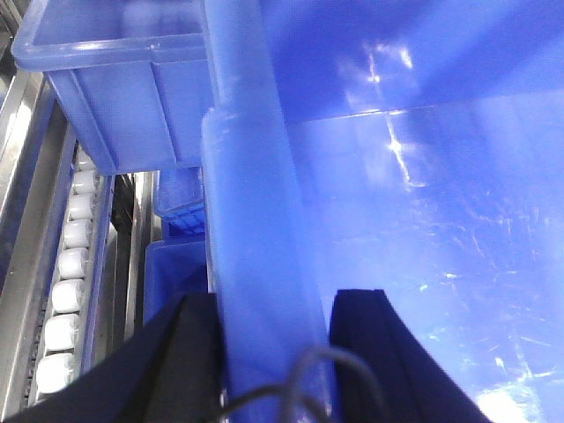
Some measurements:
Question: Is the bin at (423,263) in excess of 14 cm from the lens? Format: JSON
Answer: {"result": true}

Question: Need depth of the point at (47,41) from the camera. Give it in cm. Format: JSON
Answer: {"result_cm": 41.3}

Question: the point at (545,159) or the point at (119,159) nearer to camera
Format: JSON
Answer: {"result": "point at (545,159)"}

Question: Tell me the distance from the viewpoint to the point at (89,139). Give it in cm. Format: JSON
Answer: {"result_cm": 49.0}

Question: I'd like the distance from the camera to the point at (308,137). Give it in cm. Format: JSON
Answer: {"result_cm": 32.3}

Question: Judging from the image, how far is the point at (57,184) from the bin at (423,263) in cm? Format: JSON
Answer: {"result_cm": 42.7}

